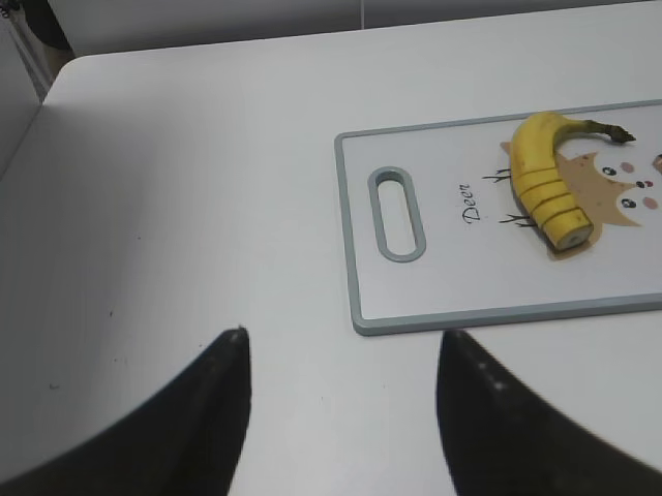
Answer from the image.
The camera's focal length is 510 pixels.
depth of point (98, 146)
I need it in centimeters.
About 54.5 centimeters from the camera.
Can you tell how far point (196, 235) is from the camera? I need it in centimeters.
45.4 centimeters, roughly.
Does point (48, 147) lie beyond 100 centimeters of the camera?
no
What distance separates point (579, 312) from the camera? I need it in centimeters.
It's 37.4 centimeters away.
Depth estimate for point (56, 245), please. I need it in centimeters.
Its depth is about 45.7 centimeters.
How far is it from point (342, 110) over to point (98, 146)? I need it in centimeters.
Straight line: 26.4 centimeters.
